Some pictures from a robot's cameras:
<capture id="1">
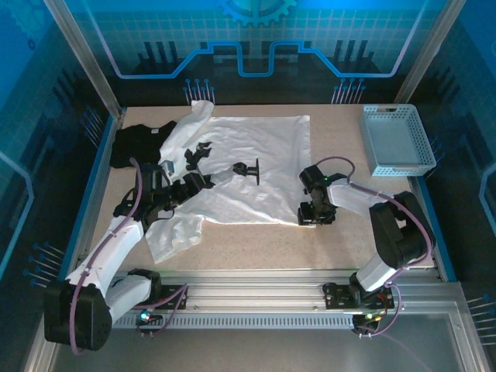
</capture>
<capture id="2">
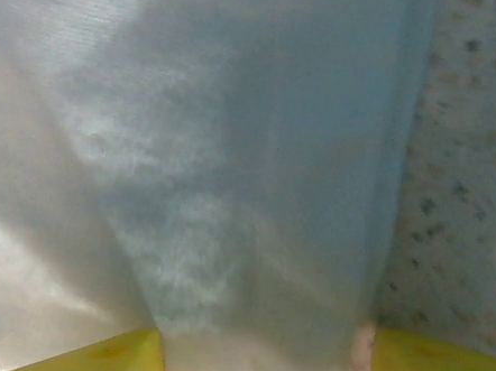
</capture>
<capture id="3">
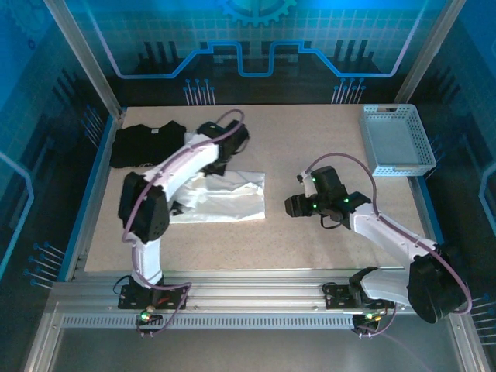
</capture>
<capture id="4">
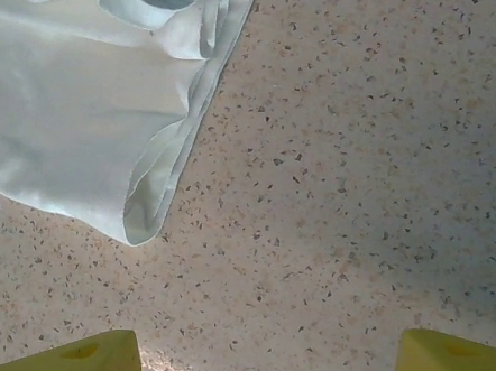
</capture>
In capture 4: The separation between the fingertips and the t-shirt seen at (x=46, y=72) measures 0.221 metres.
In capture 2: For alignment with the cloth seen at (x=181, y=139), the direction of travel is left.
